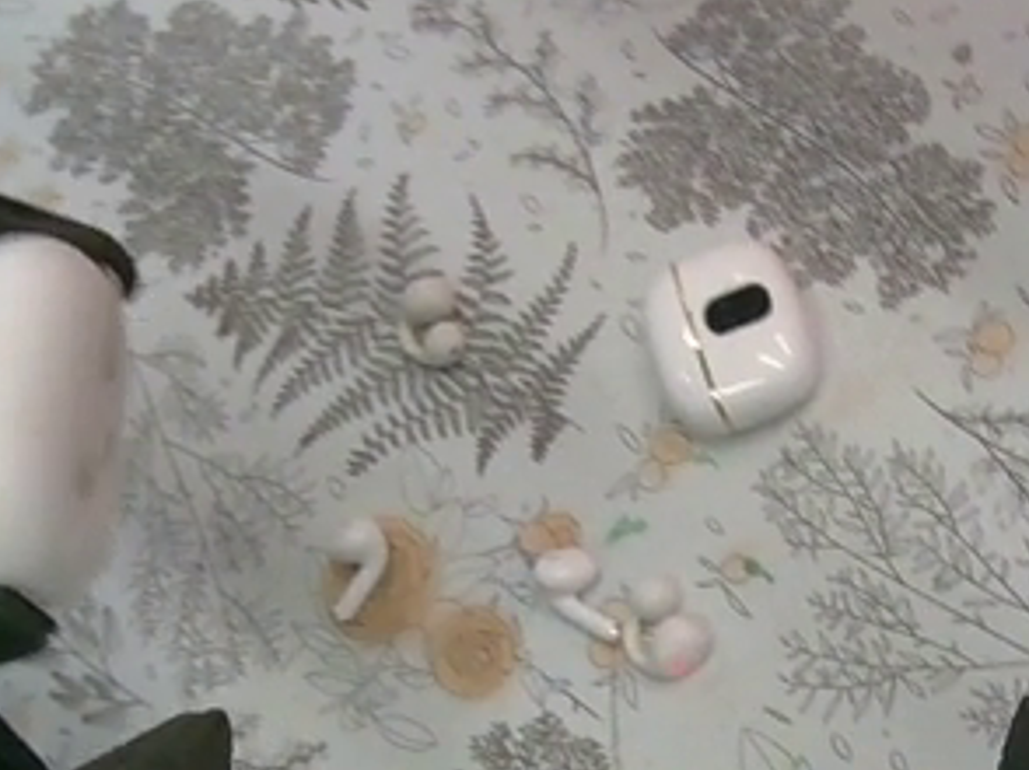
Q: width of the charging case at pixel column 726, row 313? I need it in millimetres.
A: around 43 mm
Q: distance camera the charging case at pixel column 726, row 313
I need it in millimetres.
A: around 375 mm
